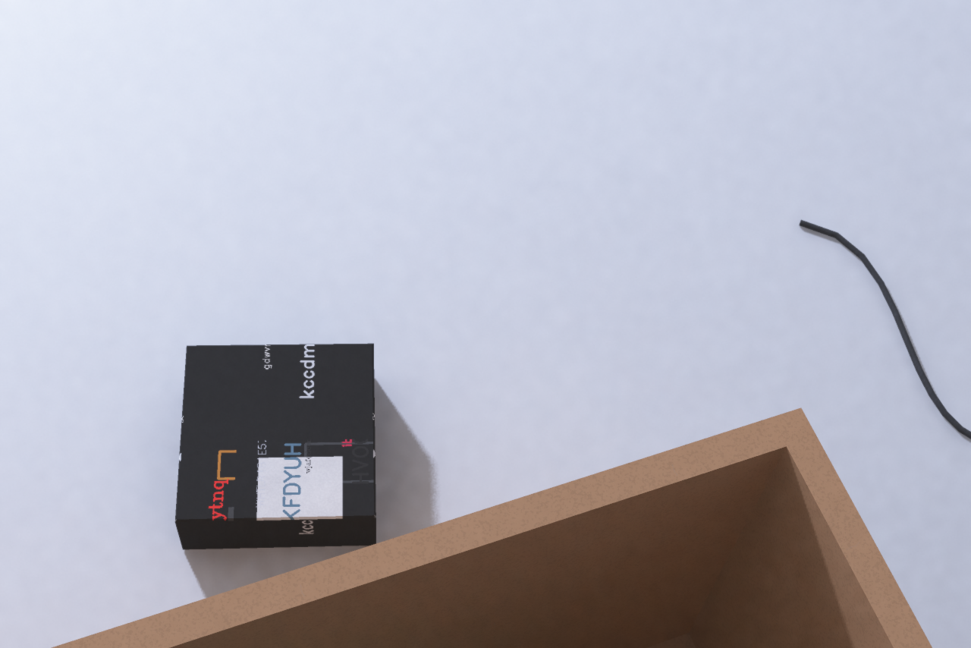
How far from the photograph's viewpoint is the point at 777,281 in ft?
2.279

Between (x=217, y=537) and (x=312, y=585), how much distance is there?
18.4 centimetres

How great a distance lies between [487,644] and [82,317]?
262 mm

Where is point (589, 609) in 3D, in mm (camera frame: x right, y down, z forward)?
(37, 102, 520)

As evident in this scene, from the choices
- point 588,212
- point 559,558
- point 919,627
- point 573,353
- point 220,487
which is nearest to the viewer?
point 919,627

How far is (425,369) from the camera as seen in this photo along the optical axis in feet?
2.154

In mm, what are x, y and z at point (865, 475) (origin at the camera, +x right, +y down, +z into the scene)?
(168, 67, 643)

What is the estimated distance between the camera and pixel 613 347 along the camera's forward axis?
669 mm

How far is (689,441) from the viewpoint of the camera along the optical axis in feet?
2.120

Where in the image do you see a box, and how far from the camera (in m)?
(277, 447), 0.599 m

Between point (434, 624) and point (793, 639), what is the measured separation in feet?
0.401

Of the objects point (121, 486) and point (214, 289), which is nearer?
point (121, 486)

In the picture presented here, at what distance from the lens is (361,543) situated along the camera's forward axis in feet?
1.992

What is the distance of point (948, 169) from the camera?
73.8 cm

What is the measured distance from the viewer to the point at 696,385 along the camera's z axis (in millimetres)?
661

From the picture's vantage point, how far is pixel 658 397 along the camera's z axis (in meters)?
0.657

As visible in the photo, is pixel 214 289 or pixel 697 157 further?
pixel 697 157

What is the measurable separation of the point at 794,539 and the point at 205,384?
26.4 cm
